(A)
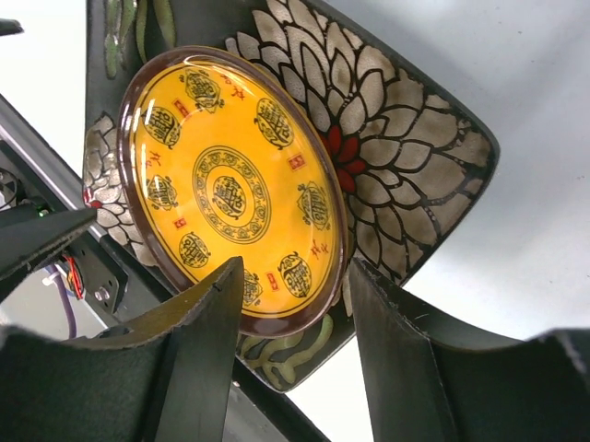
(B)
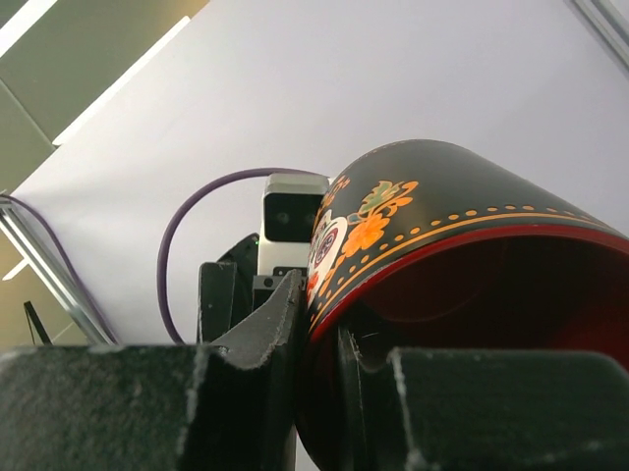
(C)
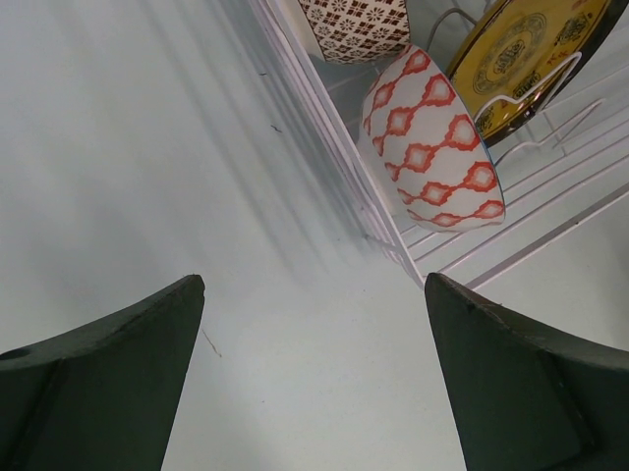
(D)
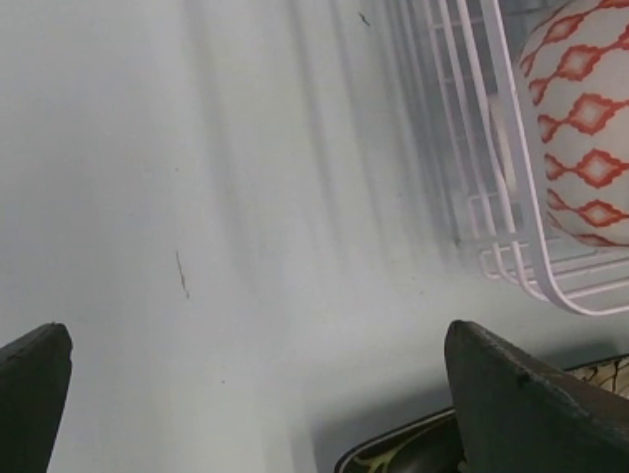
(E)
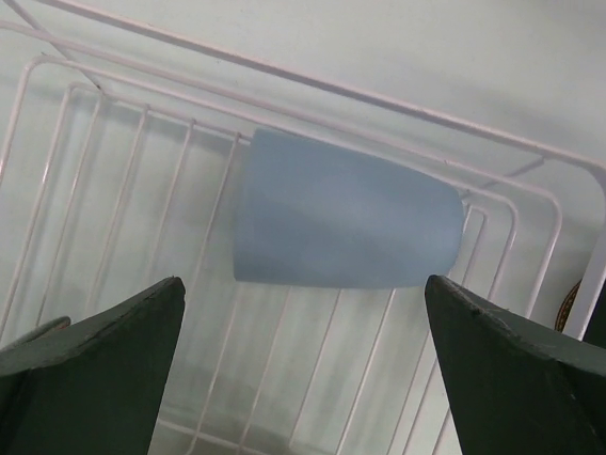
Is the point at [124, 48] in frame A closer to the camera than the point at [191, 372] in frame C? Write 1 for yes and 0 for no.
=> 1
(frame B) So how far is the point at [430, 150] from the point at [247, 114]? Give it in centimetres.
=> 59 cm
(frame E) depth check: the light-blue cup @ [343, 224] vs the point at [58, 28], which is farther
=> The point at [58, 28]
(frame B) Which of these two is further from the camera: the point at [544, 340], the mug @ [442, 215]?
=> The point at [544, 340]
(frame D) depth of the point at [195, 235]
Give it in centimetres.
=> 35 cm
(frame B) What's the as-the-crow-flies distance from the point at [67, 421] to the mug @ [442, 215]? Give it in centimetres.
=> 8 cm
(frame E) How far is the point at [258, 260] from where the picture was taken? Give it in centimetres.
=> 20 cm
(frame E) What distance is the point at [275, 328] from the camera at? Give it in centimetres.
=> 28 cm
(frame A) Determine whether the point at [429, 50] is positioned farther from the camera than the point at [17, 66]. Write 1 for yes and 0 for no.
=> 0
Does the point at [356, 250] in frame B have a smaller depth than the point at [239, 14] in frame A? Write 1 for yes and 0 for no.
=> 1
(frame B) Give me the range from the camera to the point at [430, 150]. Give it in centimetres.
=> 14 cm
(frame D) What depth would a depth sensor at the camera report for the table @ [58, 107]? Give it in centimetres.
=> 34 cm
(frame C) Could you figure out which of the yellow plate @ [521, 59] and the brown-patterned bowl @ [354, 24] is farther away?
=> The yellow plate
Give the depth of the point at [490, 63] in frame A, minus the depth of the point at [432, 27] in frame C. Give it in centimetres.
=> -19 cm
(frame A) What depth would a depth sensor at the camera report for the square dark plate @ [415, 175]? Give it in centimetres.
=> 13 cm
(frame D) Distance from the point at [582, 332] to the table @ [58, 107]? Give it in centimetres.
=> 32 cm
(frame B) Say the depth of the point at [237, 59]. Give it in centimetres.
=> 67 cm
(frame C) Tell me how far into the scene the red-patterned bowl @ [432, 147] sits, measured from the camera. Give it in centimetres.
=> 19 cm
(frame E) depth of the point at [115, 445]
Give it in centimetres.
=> 10 cm
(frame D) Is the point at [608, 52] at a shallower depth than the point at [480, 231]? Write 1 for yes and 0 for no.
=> 1
